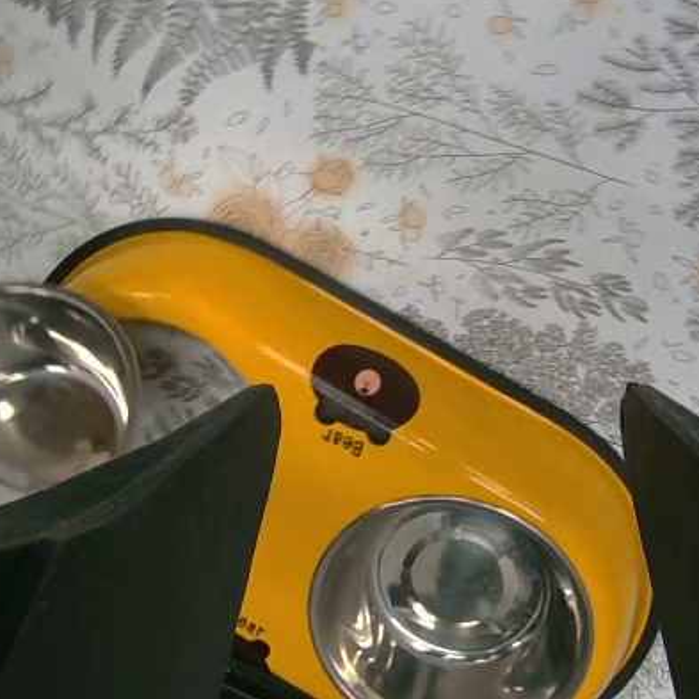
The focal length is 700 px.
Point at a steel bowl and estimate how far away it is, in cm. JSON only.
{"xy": [452, 623], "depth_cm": 38.3}
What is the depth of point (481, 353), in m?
0.352
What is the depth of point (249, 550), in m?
0.130
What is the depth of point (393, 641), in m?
0.371
